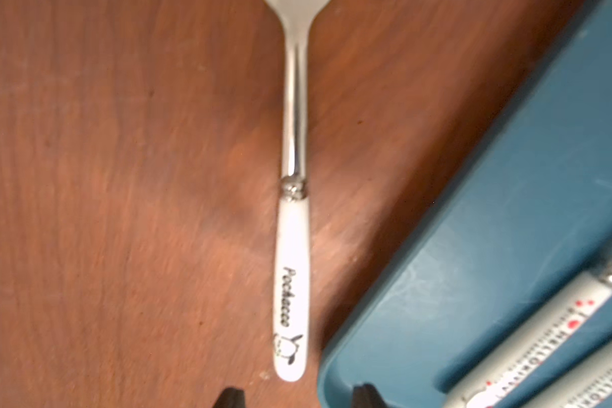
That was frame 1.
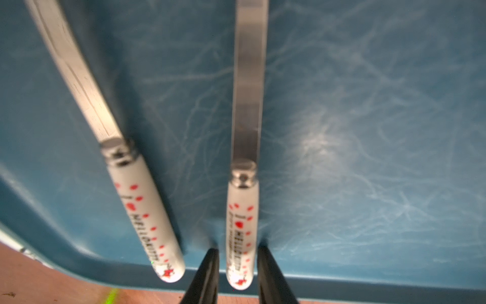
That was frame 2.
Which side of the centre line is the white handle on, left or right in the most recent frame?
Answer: left
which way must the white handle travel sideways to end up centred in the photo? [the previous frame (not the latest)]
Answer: left
